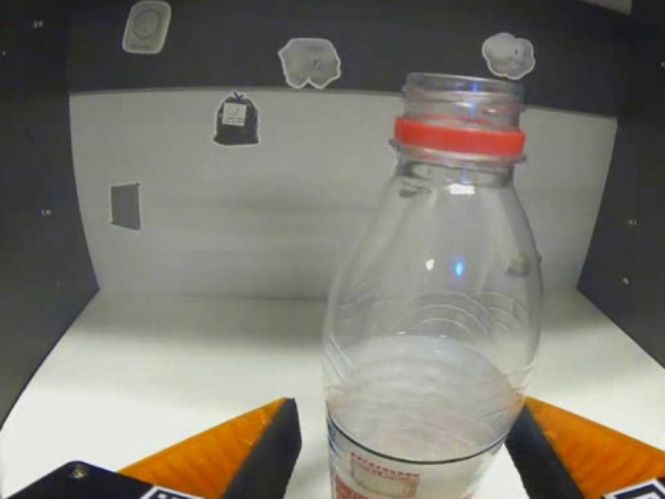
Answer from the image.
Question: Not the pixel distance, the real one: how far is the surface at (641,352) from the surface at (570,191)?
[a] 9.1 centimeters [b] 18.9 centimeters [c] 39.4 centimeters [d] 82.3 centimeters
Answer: b

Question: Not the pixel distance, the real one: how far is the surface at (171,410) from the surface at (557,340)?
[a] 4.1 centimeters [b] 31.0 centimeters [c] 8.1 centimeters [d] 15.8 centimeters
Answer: b

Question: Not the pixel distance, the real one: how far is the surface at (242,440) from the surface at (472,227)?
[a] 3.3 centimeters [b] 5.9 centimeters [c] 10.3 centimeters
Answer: c

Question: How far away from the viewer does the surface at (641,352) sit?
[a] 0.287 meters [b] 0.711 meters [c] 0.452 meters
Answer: a

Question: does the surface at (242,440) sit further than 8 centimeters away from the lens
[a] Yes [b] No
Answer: a

